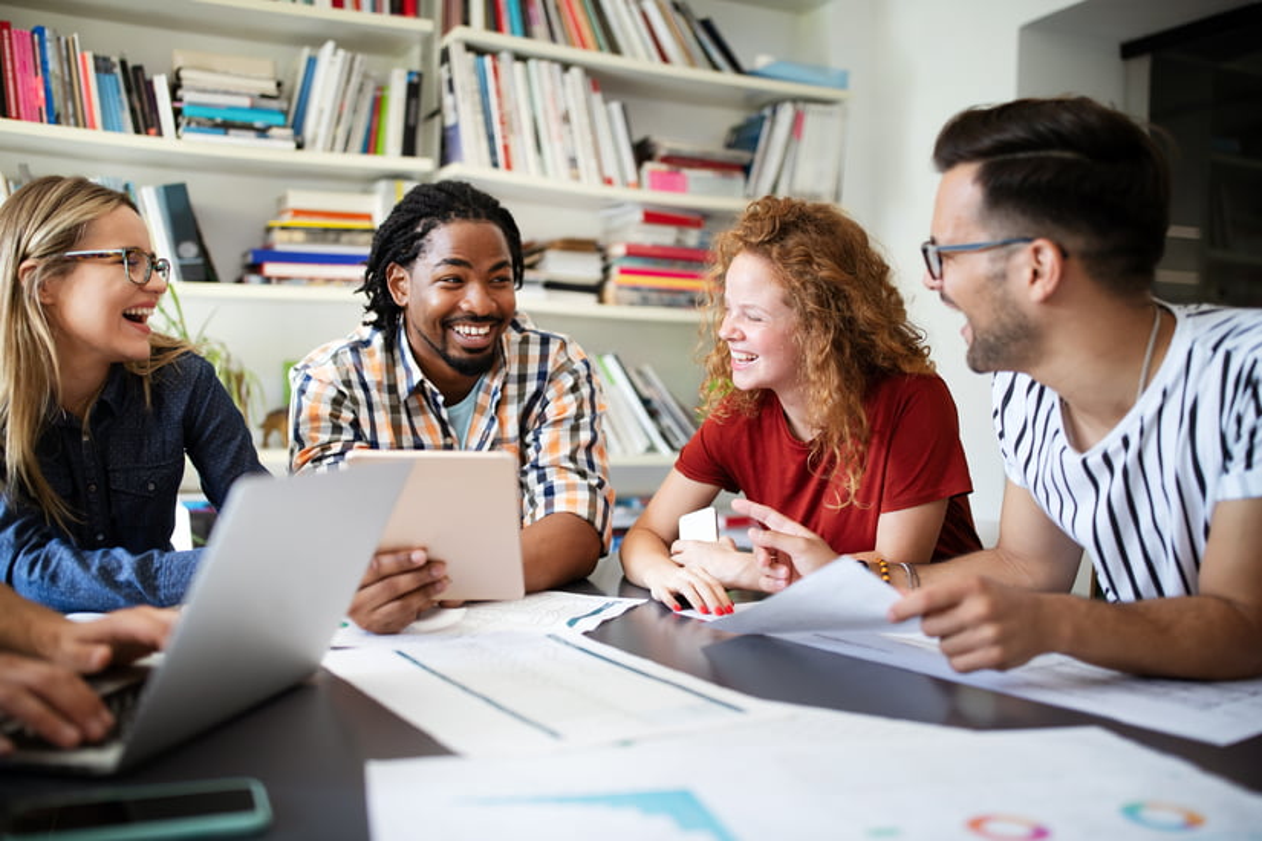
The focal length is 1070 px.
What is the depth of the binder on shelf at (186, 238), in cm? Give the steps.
Edge pixels: (167, 183), (200, 281)
True size ≈ 25.8 cm
Size in pixels = √((200 − 167)² + (281 − 183)²) = 103 px
Depth = focal length × true size / size in pixels = 1070 × 25.8 / 103 = 268.0 cm
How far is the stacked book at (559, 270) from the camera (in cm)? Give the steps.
Edge pixels: (524, 266), (606, 266)
True size ≈ 23.4 cm
Size in pixels = 606 − 524 = 82 px
Depth = focal length × true size / size in pixels = 1070 × 23.4 / 82 = 305.3 cm
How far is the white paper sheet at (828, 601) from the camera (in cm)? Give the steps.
Edge pixels: (717, 628), (912, 622)
True size ≈ 17.9 cm
Size in pixels = √((912 − 717)² + (628 − 622)²) = 195 px
Depth = focal length × true size / size in pixels = 1070 × 17.9 / 195 = 98.2 cm
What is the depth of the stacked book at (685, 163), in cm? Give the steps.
Edge pixels: (636, 160), (747, 178)
True size ≈ 33.6 cm
Size in pixels = √((747 − 636)² + (178 − 160)²) = 112 px
Depth = focal length × true size / size in pixels = 1070 × 33.6 / 112 = 321.0 cm
